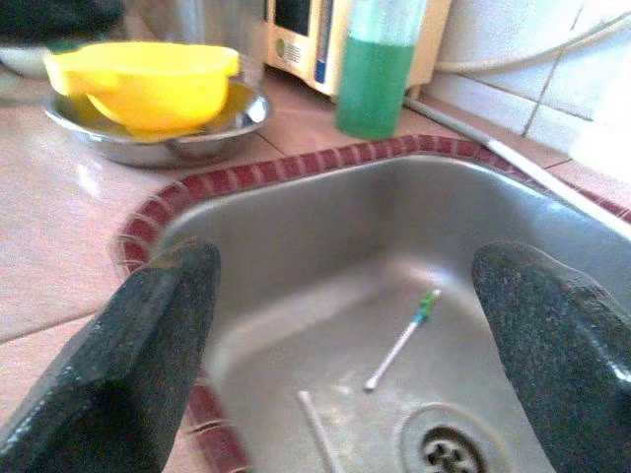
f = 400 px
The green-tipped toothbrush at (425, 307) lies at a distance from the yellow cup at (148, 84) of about 31.8 cm.
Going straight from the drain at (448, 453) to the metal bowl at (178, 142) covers 30.0 cm.
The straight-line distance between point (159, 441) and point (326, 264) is 31.5 cm.
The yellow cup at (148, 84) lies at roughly 26.1 cm from the camera.
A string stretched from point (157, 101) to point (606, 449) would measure 28.7 cm.
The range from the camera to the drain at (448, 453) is 30.2 cm.
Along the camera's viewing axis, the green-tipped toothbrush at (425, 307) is 40.4 cm out.
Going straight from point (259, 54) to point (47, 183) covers 24.6 cm.
